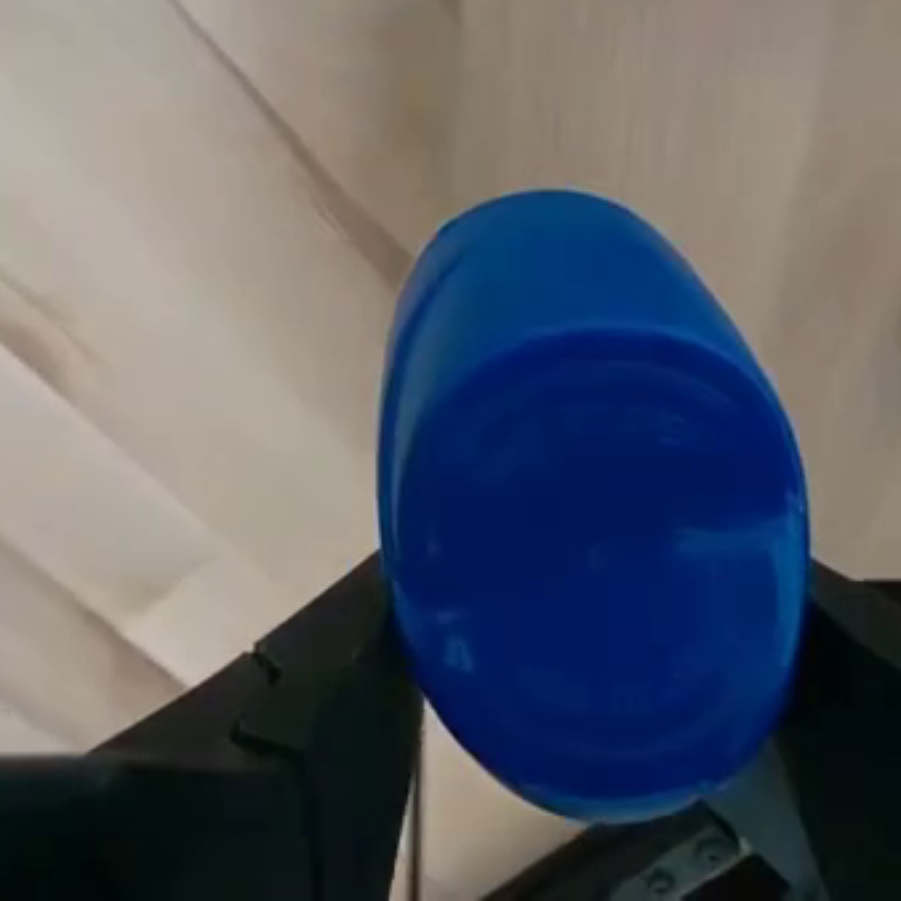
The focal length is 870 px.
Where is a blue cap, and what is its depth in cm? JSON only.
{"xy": [595, 483], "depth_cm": 7.5}
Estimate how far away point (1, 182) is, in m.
0.20
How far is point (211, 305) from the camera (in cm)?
22.0
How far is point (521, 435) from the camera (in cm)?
7.5
